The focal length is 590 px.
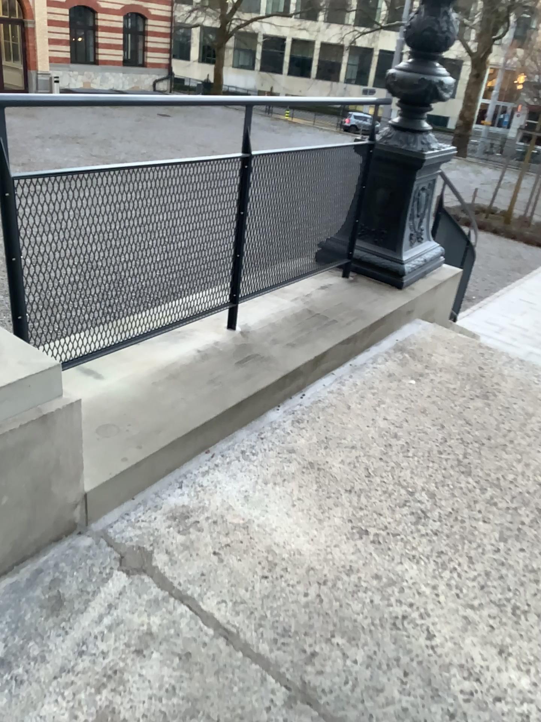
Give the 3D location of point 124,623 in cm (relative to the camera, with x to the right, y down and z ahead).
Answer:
(-38, 71, 156)

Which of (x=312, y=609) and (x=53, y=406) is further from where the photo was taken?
(x=312, y=609)

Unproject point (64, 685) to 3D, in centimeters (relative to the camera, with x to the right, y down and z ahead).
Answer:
(-49, 79, 140)

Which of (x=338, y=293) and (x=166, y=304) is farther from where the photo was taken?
(x=338, y=293)

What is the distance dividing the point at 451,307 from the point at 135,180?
2.99m

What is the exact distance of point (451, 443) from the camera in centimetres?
249

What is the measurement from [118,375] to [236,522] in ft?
2.65

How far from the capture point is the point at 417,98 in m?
3.31

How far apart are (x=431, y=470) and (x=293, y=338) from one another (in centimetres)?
92

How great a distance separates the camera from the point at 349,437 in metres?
2.44

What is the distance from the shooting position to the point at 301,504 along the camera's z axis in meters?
2.05

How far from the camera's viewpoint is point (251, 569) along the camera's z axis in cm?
176

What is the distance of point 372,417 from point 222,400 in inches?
27.6

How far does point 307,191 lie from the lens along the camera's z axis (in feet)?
9.74

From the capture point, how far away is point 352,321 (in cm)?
309

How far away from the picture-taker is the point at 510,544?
6.50ft

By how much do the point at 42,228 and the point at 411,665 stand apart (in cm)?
162

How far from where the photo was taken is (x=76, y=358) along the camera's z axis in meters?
2.15

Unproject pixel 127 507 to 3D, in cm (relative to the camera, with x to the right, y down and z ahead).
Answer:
(-47, 51, 194)

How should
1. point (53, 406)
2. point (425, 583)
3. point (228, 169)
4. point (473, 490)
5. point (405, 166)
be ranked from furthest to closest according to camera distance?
1. point (405, 166)
2. point (228, 169)
3. point (473, 490)
4. point (425, 583)
5. point (53, 406)

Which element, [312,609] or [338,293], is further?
[338,293]

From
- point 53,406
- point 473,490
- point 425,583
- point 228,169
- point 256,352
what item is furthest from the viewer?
point 256,352

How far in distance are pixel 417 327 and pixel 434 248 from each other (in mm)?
673
